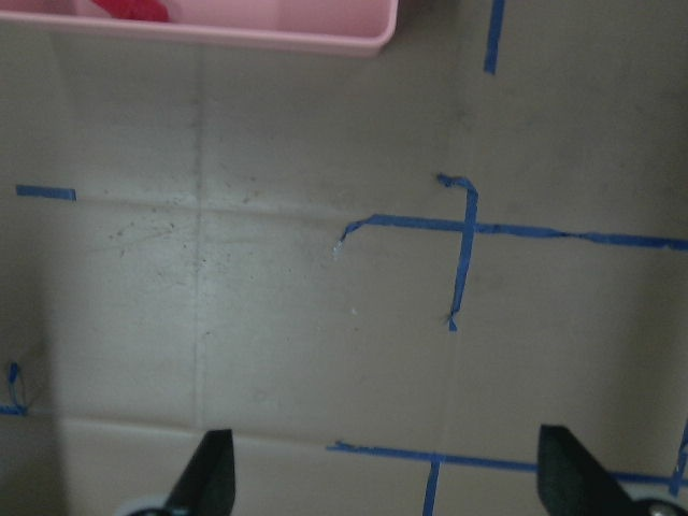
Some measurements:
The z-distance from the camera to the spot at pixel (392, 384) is 49.9 cm.
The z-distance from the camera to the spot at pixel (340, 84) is 43.7 cm.
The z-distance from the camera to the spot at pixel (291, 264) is 47.9 cm.
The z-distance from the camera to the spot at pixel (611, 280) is 45.9 cm.
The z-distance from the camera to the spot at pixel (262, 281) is 48.5 cm.
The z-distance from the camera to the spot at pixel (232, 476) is 14.6 cm.
